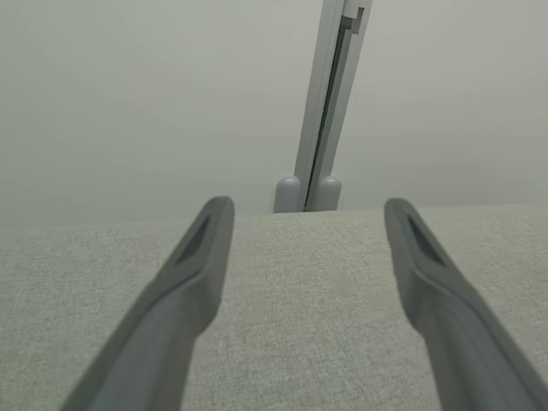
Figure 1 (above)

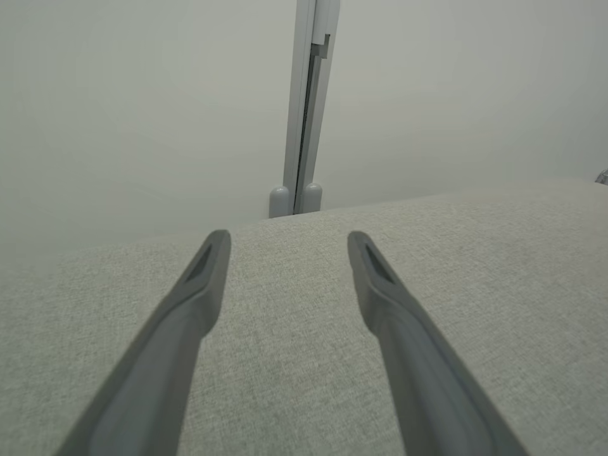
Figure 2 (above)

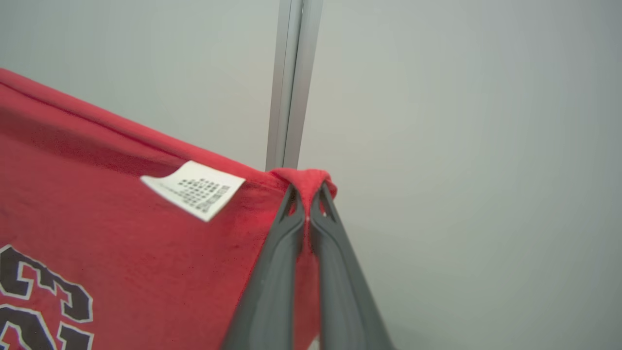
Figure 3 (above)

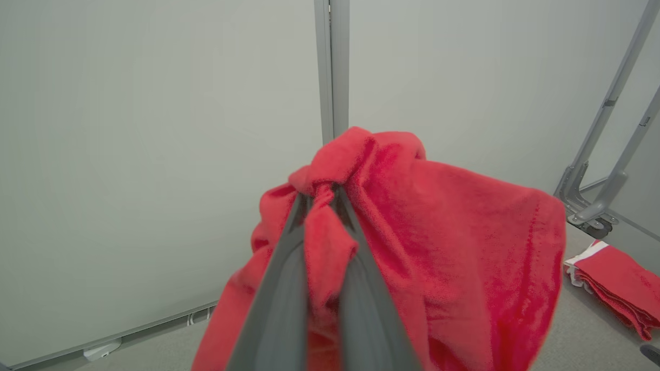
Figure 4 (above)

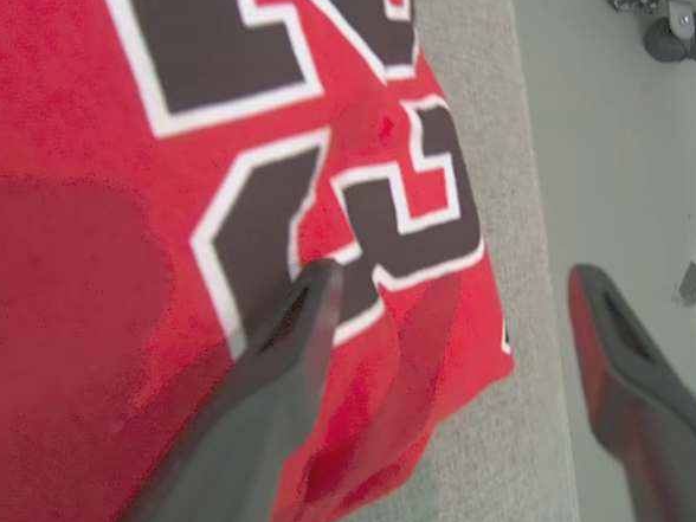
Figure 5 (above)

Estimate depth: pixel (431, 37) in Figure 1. Approx. 55 cm.
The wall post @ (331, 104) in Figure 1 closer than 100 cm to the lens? Yes.
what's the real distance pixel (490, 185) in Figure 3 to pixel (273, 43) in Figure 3 Approx. 48 cm.
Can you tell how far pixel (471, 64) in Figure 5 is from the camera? Approx. 22 cm.
